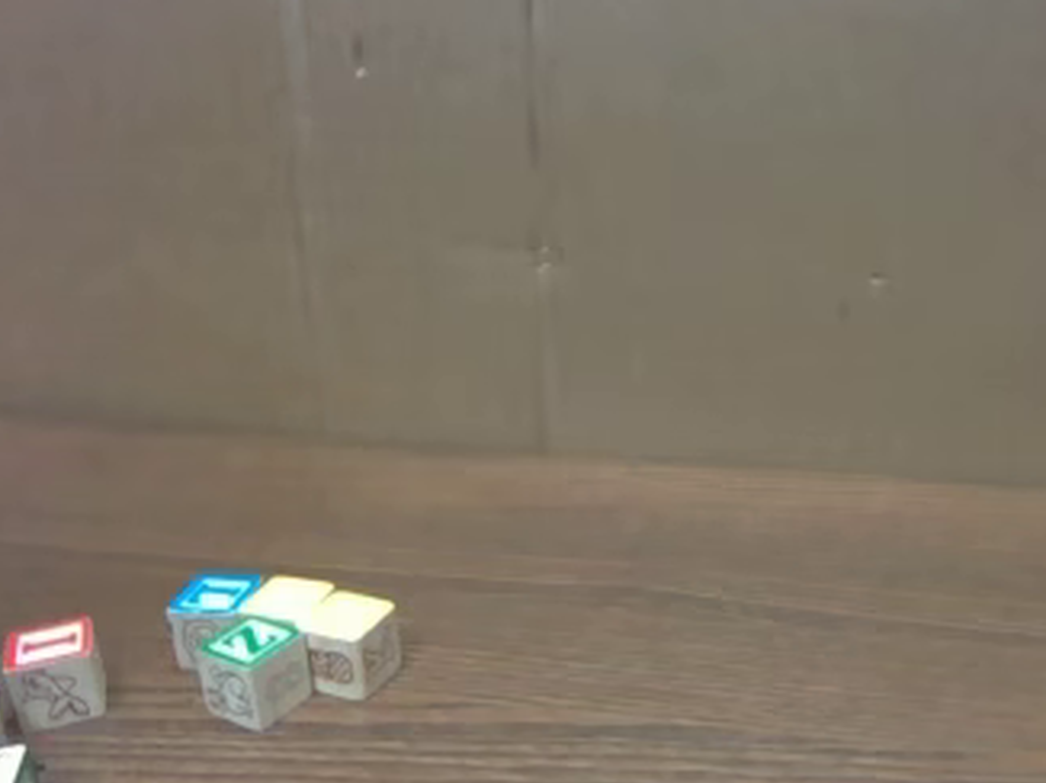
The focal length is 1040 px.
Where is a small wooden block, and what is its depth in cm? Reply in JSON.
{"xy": [52, 653], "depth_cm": 39.8}
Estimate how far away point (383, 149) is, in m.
0.589
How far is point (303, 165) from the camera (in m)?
0.601
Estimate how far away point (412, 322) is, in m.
0.629
